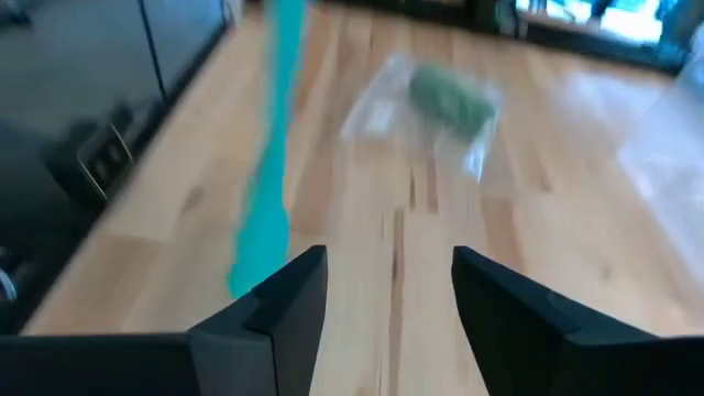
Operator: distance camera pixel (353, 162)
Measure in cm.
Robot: 35.5 cm.
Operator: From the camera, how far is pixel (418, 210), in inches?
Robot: 13.0 in.
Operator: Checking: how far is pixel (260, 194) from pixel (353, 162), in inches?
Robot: 3.8 in.
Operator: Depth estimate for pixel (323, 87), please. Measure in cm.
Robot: 42.6 cm.
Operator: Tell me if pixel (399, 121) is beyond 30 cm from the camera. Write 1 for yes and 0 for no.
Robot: 1
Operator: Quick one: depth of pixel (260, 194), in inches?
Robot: 12.3 in.
